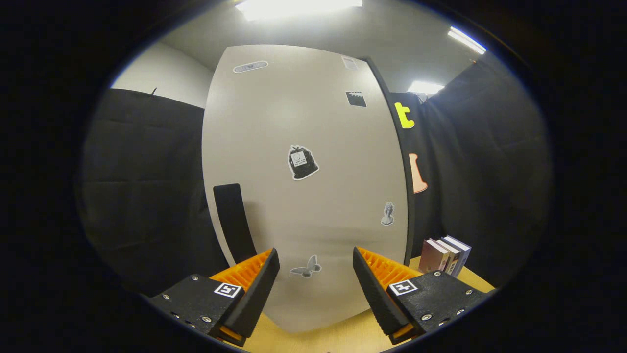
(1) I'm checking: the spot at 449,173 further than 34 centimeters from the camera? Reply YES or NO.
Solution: YES
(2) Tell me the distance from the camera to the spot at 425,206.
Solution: 83.6 centimeters
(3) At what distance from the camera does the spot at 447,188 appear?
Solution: 74.9 centimeters
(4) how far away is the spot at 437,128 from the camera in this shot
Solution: 78.2 centimeters
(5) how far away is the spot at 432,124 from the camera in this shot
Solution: 81.2 centimeters
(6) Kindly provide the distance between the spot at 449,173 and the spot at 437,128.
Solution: 35.9 centimeters
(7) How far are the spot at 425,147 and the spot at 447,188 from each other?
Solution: 34.4 centimeters
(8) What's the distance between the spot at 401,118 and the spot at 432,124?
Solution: 23.5 centimeters
